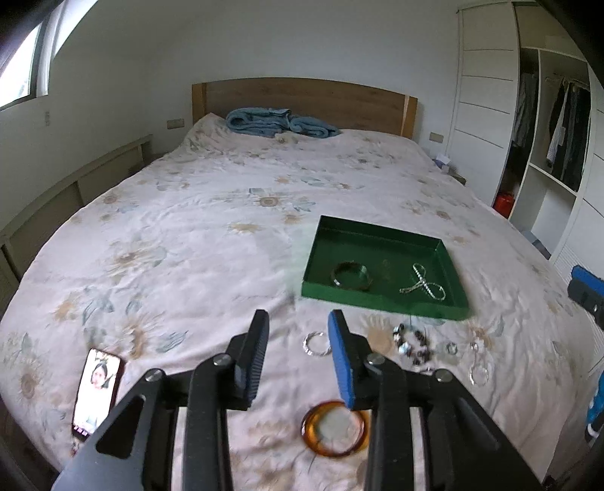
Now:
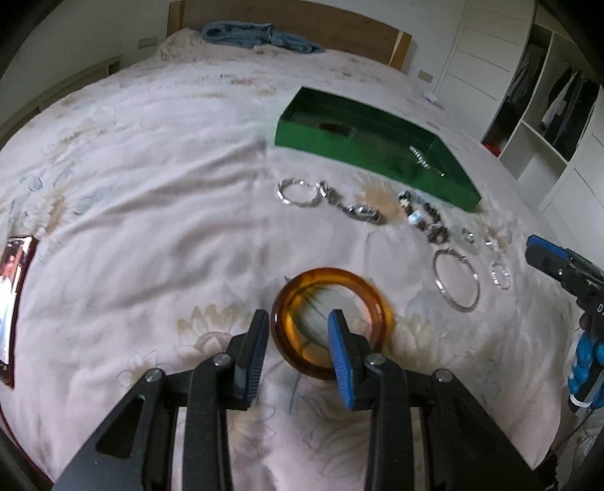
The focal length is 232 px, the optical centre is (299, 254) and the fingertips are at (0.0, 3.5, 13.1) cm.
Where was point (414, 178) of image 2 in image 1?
[410, 308]
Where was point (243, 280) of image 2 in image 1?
[284, 408]
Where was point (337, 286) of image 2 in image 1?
[340, 408]
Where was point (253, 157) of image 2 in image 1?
[286, 312]
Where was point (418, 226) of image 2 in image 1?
[406, 354]
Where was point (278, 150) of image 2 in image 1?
[304, 302]
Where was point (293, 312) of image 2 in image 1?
[313, 423]
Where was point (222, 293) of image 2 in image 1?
[272, 415]
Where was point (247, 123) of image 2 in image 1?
[279, 270]
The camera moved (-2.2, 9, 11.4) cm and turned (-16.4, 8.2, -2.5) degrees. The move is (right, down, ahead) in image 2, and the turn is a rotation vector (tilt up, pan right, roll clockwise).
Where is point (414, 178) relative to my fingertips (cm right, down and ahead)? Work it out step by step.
In image 1: (410, 308)
Lens distortion: too large to triangulate
Depth by eye ≈ 26.0 cm
Right of the camera ≈ 14.8 cm
Down from the camera ≈ -9.7 cm
From the fingertips = (right, down, depth) − fingertips = (14.8, -9.7, 26.0) − (0.0, 3.5, 13.1) = (14.8, -13.2, 12.9) cm
If I closed now, would that point be between the fingertips? no
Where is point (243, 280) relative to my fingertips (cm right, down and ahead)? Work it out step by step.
In image 1: (284, 408)
Lens distortion: too large to triangulate
Depth by eye ≈ 14.9 cm
Right of the camera ≈ -3.7 cm
Down from the camera ≈ 1.8 cm
From the fingertips = (right, down, depth) − fingertips = (-3.7, 1.8, 14.9) − (0.0, 3.5, 13.1) = (-3.7, -1.7, 1.8) cm
If I closed now, would that point be between the fingertips? no
